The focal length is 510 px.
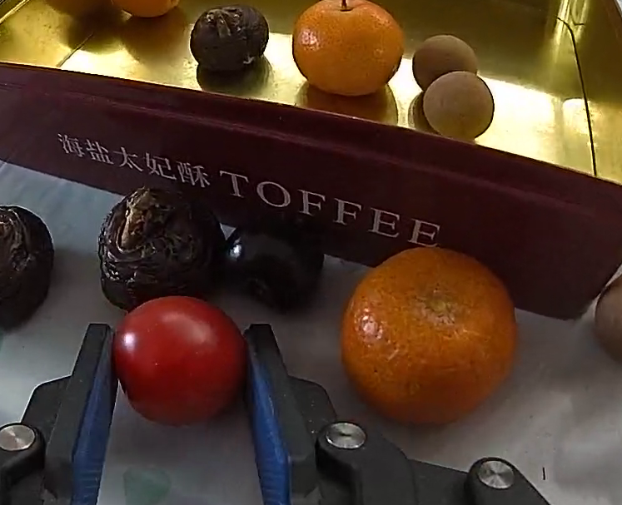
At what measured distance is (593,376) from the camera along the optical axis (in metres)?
0.125

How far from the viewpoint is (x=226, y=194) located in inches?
5.66

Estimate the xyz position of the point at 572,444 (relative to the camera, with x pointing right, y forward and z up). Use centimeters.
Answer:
(7.1, 11.5, -4.9)

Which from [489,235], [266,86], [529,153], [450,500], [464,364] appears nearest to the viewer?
[450,500]

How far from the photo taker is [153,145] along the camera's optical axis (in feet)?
0.449

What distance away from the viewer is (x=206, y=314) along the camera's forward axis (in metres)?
0.111

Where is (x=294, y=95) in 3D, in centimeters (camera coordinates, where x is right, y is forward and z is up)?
(-0.5, 19.3, 6.1)

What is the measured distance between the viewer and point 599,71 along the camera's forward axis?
0.545 feet

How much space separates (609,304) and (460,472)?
7.0 centimetres

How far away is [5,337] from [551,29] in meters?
0.270

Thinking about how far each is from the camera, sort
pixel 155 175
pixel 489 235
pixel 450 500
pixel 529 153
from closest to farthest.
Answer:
pixel 450 500, pixel 489 235, pixel 155 175, pixel 529 153

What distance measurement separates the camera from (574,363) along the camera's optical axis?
0.420ft

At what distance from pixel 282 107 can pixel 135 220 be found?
0.048 m

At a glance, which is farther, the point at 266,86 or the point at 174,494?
the point at 266,86

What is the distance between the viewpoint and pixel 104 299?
0.463 ft

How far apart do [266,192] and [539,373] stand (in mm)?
91

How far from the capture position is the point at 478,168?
0.107m

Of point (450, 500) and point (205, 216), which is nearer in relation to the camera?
point (450, 500)

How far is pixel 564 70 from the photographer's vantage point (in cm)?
20.3

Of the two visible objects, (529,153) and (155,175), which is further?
(529,153)

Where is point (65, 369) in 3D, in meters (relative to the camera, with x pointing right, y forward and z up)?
(-0.066, 0.127, -0.034)

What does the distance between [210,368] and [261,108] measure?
0.059m
